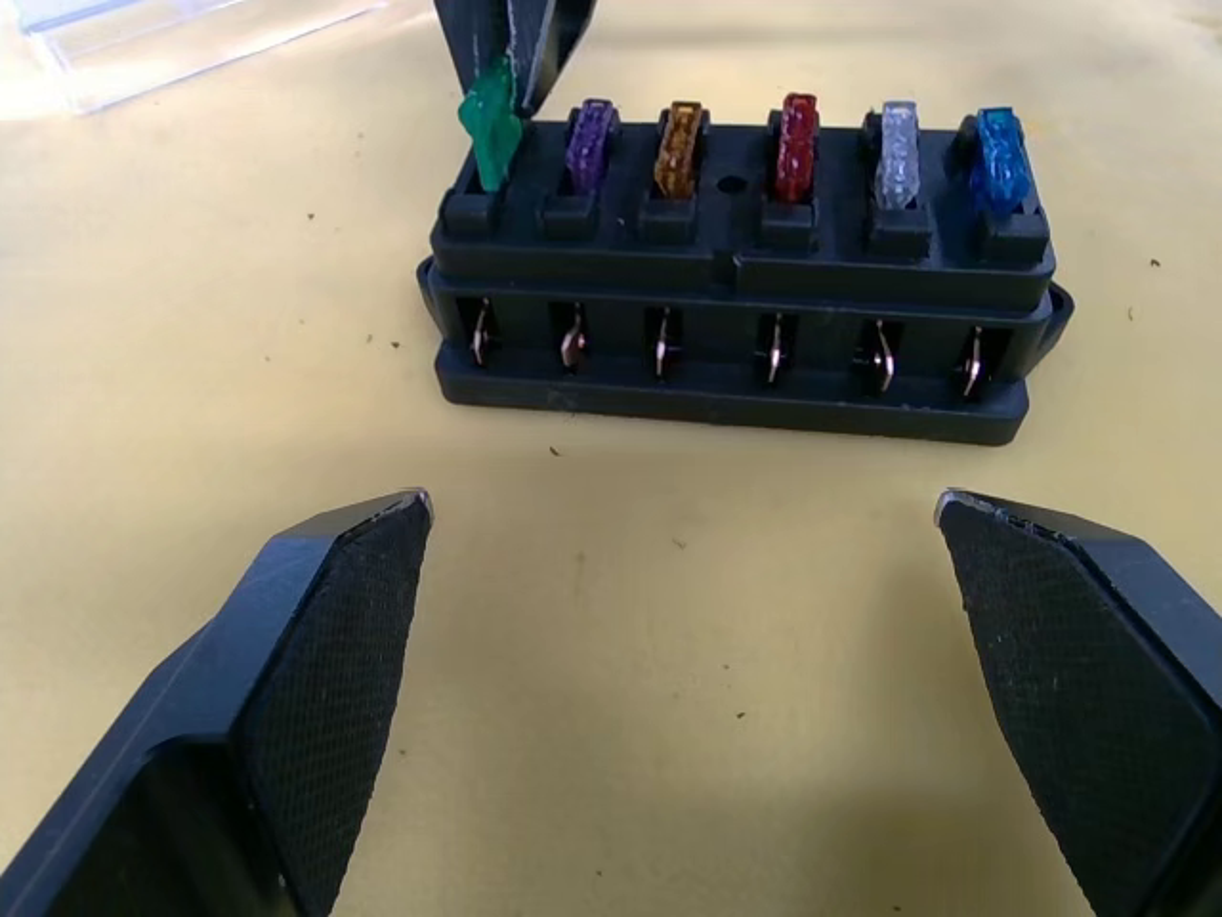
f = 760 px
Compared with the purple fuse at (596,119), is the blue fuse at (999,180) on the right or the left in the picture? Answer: right
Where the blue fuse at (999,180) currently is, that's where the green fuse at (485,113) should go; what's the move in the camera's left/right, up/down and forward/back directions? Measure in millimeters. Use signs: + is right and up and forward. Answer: [73, -13, -8]
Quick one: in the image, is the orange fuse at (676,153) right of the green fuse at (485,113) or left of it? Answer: right
